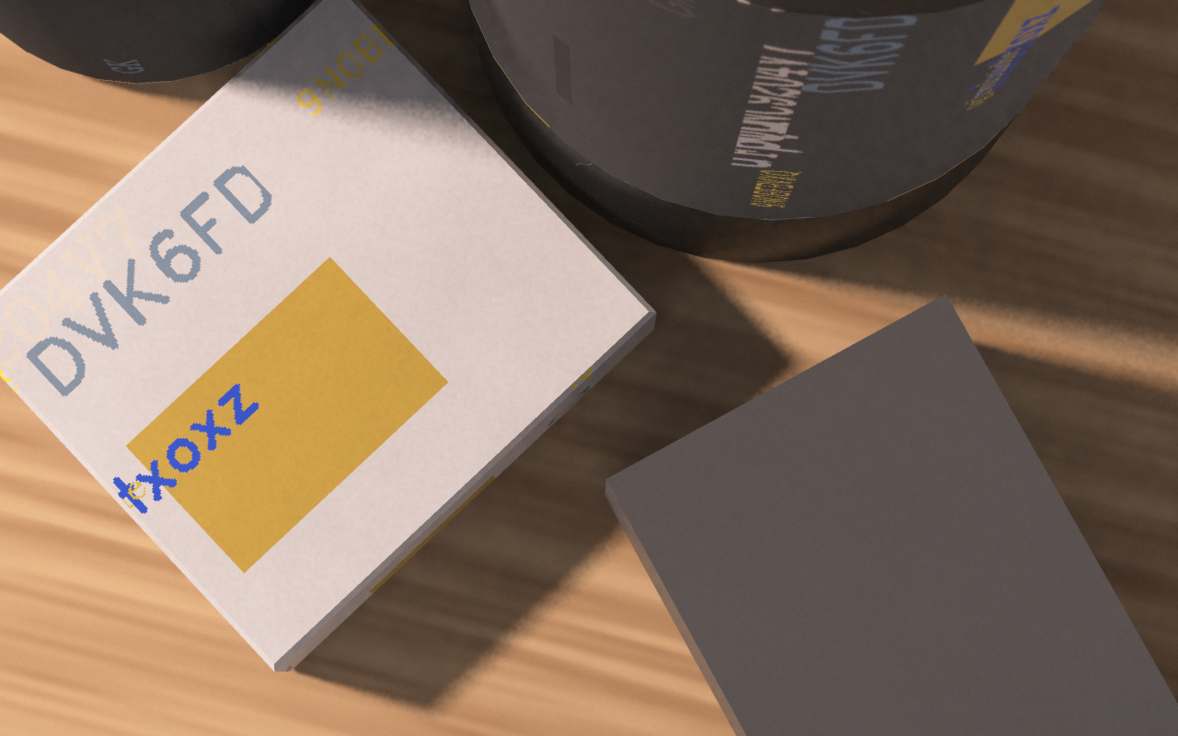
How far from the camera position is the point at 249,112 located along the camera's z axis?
0.383 metres

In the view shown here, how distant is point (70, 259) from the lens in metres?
0.381

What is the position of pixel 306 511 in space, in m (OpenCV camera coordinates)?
(-0.040, 0.020, 0.377)

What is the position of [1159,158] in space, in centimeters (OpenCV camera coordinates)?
(8.6, -3.2, 40.4)

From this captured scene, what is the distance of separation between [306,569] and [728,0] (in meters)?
0.151

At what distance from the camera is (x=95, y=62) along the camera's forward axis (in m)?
0.388

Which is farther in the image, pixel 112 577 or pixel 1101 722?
pixel 112 577

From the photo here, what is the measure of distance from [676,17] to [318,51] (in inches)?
5.17

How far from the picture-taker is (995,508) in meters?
0.361

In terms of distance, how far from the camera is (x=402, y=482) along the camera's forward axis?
37.8 cm

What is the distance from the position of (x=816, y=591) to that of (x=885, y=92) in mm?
97

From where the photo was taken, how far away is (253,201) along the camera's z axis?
1.253 ft

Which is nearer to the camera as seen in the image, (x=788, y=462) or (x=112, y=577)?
(x=788, y=462)

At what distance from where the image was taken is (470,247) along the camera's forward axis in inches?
15.00

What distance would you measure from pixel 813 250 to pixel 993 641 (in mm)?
68

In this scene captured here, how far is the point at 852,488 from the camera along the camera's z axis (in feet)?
1.185

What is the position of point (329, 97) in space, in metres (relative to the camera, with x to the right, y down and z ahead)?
(-0.037, -0.039, 0.383)

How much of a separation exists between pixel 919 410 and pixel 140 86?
130 mm

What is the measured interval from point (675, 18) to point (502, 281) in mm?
121

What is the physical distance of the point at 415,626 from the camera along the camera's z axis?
0.397 m
